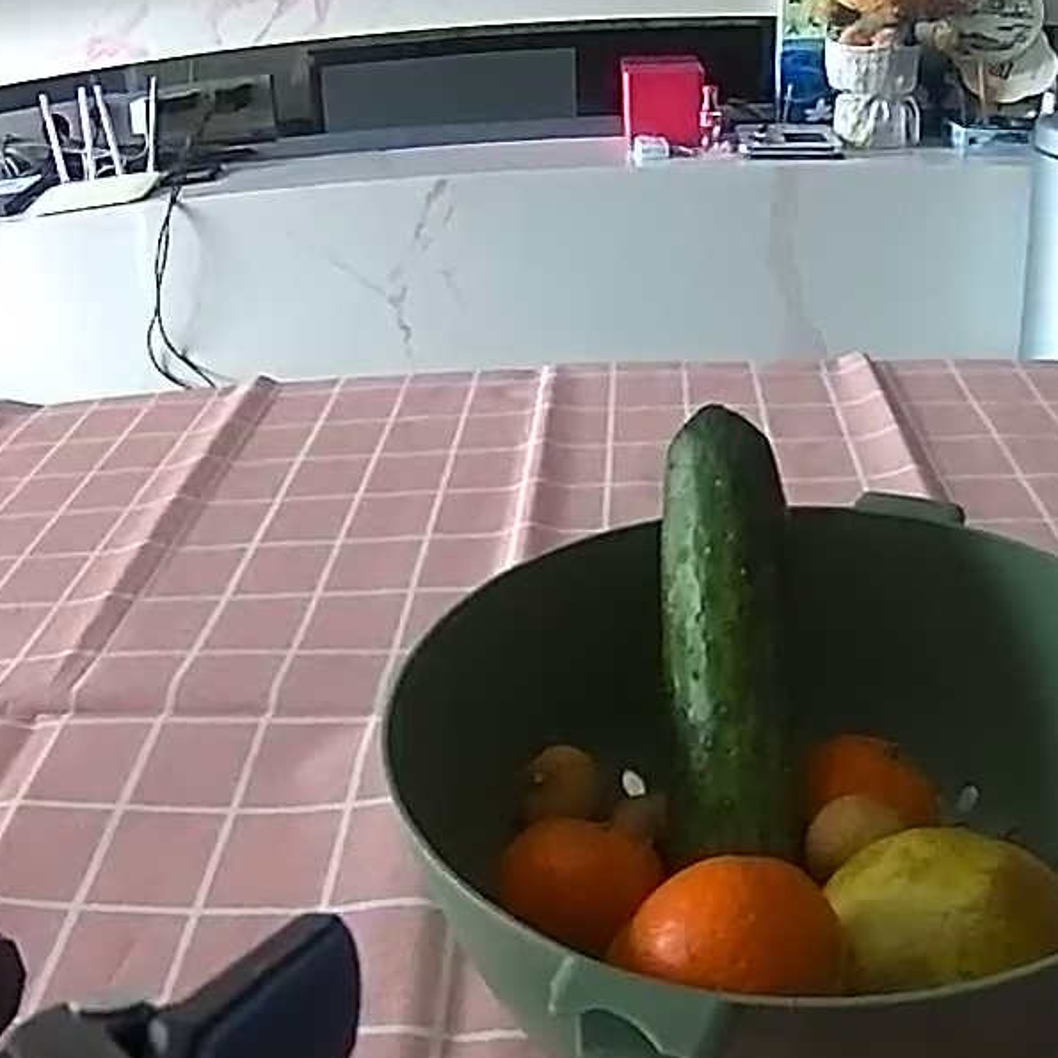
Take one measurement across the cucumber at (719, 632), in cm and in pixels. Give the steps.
Actual size ≈ 3.2 cm
Endpoints: (661, 635), (782, 629)
Size in pixels = √((782 − 661)² + (635 − 629)²) = 121 px
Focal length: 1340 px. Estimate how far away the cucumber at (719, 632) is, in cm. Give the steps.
Distance = focal length × actual size / size in pixels = 1340 × 3.2 / 121 = 35.4 cm
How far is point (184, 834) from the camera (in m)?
0.386
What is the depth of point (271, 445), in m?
0.653
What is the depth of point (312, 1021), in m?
0.111
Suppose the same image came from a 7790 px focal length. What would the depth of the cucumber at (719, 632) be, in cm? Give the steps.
Distance = focal length × actual size / size in pixels = 7790 × 3.2 / 121 = 206.0 cm
